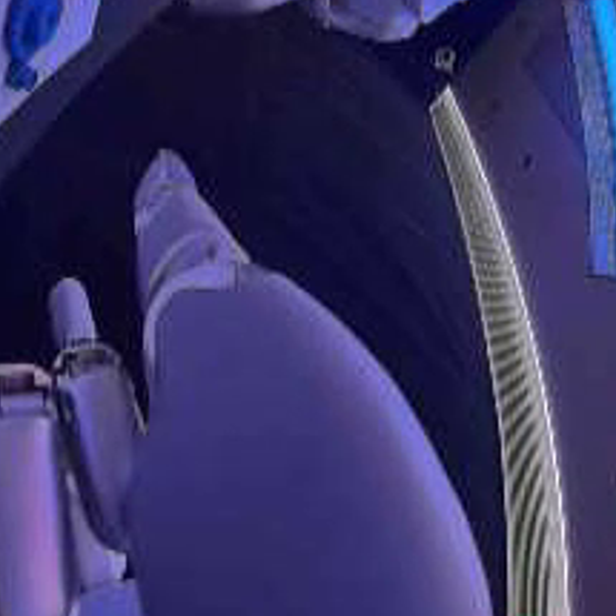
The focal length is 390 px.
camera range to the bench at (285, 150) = 1.31 m.
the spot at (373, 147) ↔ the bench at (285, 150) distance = 0.65 m.
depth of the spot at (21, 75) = 0.21 m.
